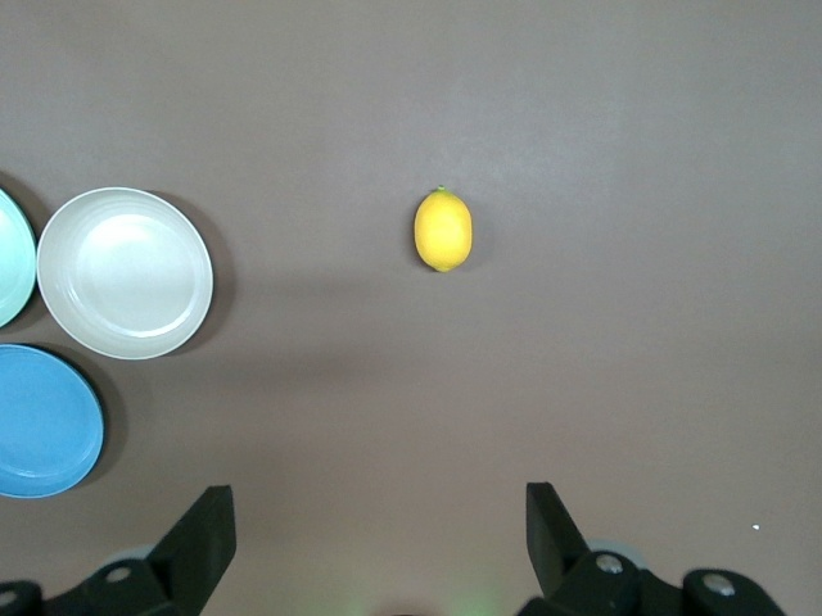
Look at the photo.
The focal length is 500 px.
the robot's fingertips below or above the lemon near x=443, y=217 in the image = below
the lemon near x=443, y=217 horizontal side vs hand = right
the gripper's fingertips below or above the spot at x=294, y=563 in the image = above
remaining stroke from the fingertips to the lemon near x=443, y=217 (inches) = 14.6
